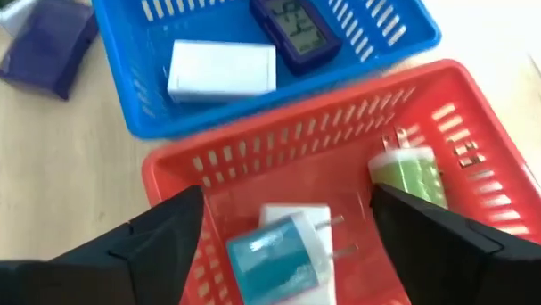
[request] What's the z-distance of the white block located at (221, 68) from the camera?
[a] 16 inches [b] 24 inches [c] 7 inches [d] 11 inches
[reply] c
[request] depth of the red tray located at (482, 201)
[a] 3 inches [b] 2 inches [c] 6 inches
[reply] c
[request] quick q: the point at (230, 233) under 5 inches from the cam?
[a] Yes [b] No
[reply] b
[request] Can you estimate how far the red tray located at (482, 201) is from the white block located at (221, 68)?
[a] 1 inch [b] 6 inches [c] 2 inches [d] 4 inches
[reply] b
[request] which of the point at (401, 185) and the point at (101, 61) does the camera see from farther away
[a] the point at (101, 61) [b] the point at (401, 185)
[reply] a
[request] camera to the point at (283, 76) distance pls
[a] 3 inches [b] 2 inches [c] 5 inches [d] 8 inches
[reply] d
[request] Please tell me the depth of the point at (299, 110) as seen from the camera.
[a] 5 inches [b] 7 inches
[reply] a
[request] I want to know how far the point at (299, 110) is from the point at (230, 233).
[a] 3 inches [b] 7 inches
[reply] a
